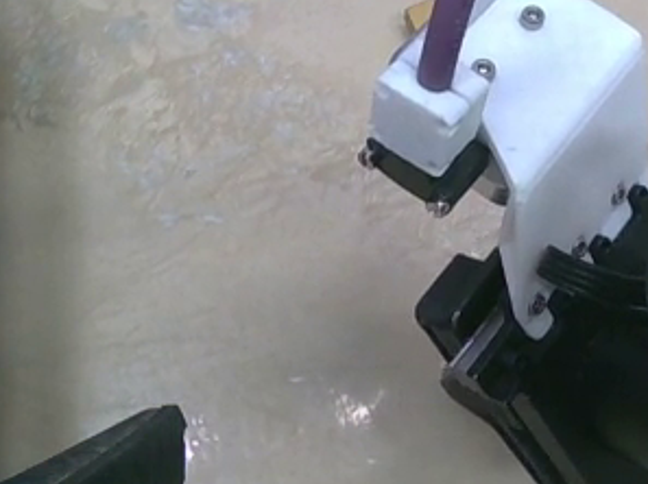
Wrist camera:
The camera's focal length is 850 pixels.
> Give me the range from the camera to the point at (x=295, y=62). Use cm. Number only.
38.4
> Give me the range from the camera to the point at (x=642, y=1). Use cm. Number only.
39.5
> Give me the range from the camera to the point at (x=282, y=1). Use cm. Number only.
39.3
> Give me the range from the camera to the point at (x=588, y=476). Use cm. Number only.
22.9
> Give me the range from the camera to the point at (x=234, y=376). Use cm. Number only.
34.0
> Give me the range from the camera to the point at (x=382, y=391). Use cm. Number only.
33.8
